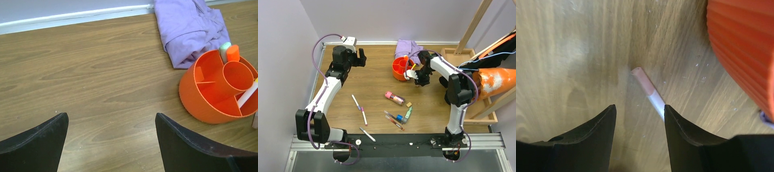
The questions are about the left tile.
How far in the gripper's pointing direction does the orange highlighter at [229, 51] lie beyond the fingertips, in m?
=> Around 0.198 meters to go.
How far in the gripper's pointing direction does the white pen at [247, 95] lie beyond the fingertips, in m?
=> Around 0.145 meters to go.
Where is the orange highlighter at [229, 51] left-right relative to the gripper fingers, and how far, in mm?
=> 223 millimeters right, more or less.
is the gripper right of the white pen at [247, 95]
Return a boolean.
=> false
